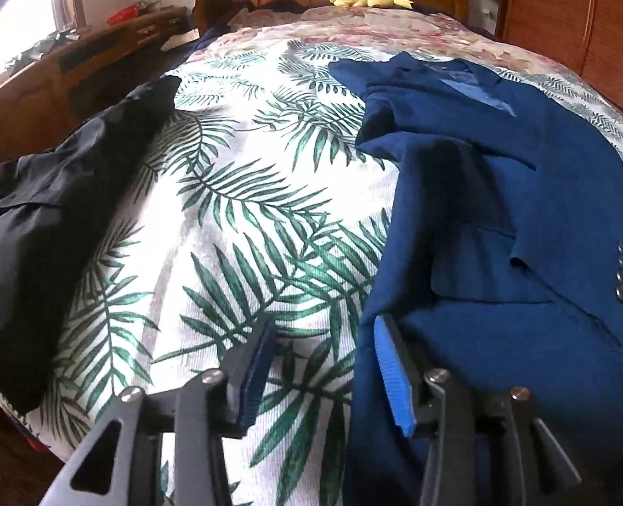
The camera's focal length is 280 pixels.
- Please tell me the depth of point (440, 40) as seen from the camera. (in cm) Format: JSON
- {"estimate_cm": 76.9}
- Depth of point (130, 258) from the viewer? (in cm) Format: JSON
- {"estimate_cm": 14.8}
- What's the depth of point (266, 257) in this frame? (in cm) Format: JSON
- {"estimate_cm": 14.4}
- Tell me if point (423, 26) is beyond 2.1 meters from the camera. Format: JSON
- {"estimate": false}
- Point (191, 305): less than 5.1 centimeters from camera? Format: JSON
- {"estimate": false}
